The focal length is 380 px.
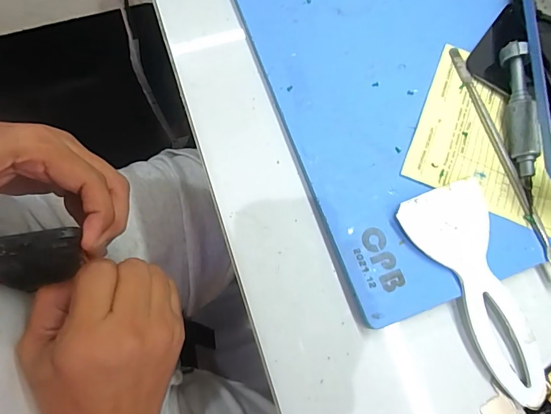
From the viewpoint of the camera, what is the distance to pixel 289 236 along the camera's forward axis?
0.231 metres

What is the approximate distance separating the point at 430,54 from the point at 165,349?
0.266 meters

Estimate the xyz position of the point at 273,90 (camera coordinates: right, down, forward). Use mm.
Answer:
(-1, -75, 248)

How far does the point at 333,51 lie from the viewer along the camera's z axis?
0.854 feet

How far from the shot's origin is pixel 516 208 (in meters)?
0.237

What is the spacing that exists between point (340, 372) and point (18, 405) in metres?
0.203

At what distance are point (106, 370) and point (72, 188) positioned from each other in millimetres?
114

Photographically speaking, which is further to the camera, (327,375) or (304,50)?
(304,50)

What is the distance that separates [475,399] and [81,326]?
0.225 m

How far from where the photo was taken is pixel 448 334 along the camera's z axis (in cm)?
22.2

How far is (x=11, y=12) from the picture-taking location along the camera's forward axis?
0.365m

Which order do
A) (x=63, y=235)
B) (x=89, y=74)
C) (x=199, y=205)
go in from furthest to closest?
(x=89, y=74), (x=199, y=205), (x=63, y=235)

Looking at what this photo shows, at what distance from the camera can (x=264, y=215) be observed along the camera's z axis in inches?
9.18

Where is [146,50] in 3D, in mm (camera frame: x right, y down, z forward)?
(-221, -268, 658)

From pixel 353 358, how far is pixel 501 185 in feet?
0.462

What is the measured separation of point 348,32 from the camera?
0.867ft

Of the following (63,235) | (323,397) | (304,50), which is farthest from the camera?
(304,50)

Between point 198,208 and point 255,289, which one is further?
point 198,208

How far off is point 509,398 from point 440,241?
0.093 metres

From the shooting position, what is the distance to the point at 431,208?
224 millimetres

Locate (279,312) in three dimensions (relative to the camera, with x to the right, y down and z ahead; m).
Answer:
(0.002, 0.060, 0.218)

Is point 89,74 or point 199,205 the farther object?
point 89,74

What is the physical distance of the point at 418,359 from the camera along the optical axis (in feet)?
0.718
